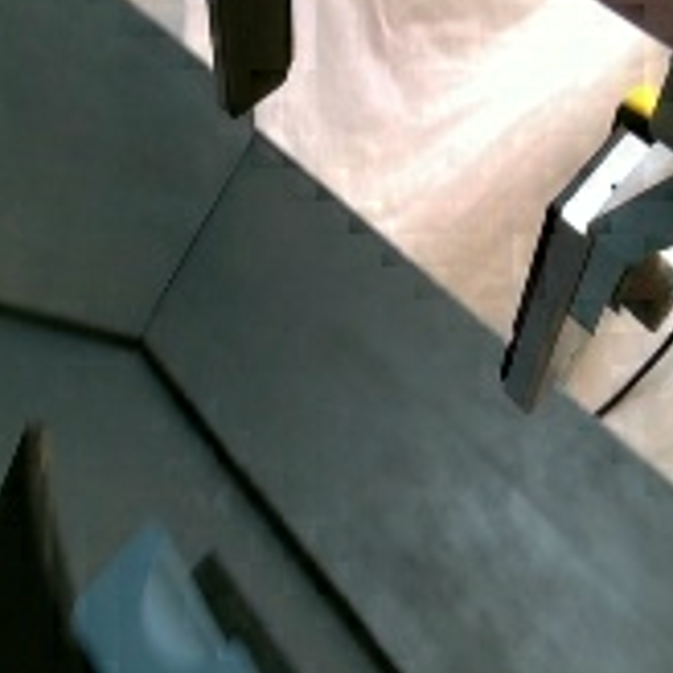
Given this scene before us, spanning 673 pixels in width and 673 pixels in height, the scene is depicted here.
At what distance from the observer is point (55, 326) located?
0.415 metres

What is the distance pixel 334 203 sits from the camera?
564 mm

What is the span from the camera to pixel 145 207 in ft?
1.594

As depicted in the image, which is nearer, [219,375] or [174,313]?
[219,375]

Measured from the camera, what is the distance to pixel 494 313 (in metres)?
0.571

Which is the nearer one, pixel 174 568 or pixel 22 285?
pixel 174 568

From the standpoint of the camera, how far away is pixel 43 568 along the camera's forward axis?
0.157 metres

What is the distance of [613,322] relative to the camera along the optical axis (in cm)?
54.6

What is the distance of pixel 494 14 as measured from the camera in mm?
633

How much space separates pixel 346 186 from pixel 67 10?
308 millimetres

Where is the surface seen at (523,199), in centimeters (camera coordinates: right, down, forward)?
(16.8, -9.3, 57.7)

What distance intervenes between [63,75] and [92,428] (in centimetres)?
19.4

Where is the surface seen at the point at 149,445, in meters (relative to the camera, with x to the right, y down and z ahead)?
(-0.111, 0.048, 0.381)

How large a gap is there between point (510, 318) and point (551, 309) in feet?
1.486

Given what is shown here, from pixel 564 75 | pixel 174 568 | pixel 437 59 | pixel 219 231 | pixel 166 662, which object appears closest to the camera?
pixel 166 662

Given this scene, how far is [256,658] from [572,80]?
493 millimetres

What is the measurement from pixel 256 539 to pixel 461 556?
0.121 m

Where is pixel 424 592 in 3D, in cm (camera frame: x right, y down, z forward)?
(5.0, 11.0, 36.6)

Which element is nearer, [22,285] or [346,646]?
[346,646]

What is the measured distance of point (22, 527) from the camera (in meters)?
0.162

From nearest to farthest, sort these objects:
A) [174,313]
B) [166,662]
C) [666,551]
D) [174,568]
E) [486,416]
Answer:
[166,662] < [174,568] < [666,551] < [486,416] < [174,313]

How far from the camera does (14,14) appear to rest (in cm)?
40.6

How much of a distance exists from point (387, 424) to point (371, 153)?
0.301m
